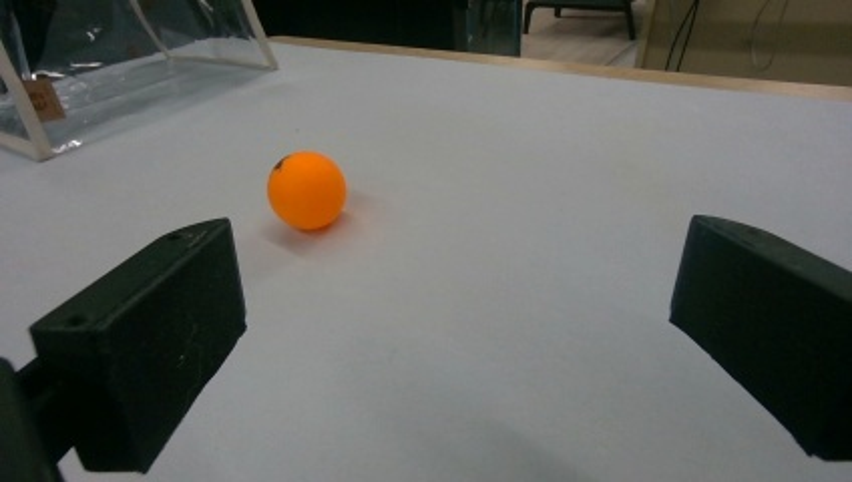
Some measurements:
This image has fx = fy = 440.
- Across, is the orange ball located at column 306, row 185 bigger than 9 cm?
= No
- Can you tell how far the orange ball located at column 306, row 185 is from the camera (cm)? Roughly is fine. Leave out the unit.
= 21
